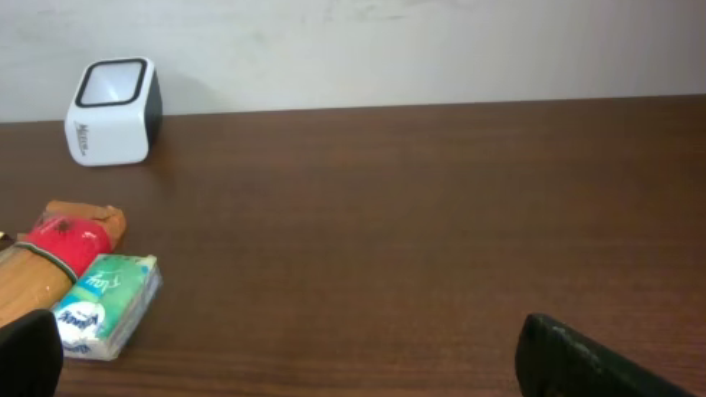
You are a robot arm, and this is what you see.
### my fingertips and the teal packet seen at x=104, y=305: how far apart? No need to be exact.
10in

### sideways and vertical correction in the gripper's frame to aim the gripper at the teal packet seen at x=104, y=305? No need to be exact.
5in left; 5in down

